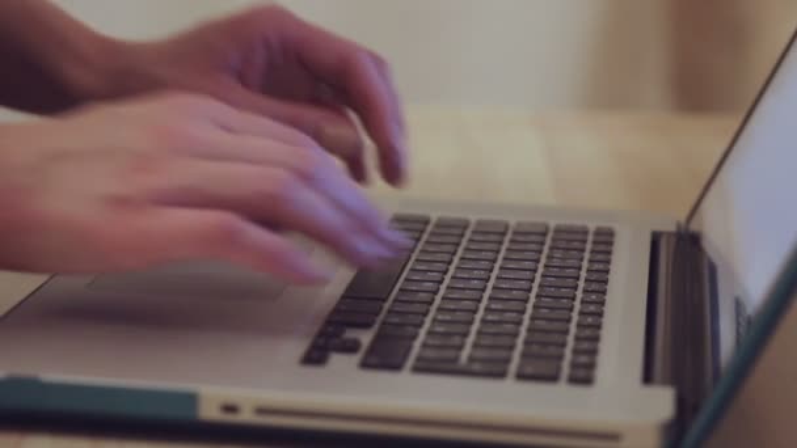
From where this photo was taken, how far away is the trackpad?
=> around 73.2 centimeters
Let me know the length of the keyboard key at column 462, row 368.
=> around 3.2 centimeters
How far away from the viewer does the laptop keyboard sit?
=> around 71.0 centimeters
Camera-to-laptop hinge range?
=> around 69.9 centimeters
